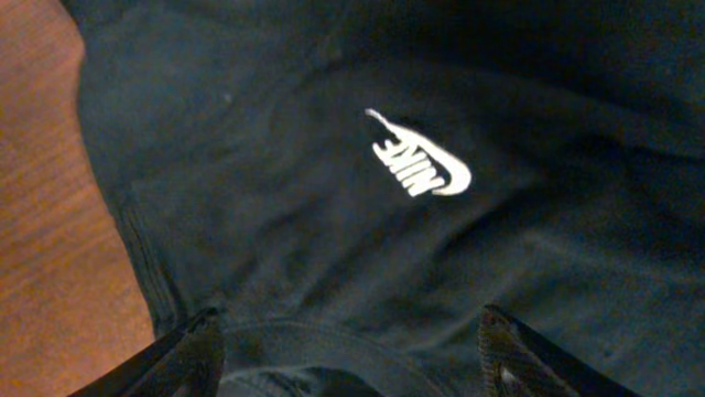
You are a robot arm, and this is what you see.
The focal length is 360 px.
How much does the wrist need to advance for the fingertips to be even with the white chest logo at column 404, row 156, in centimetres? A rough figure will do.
7 cm.
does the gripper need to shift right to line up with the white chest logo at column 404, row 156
Yes.
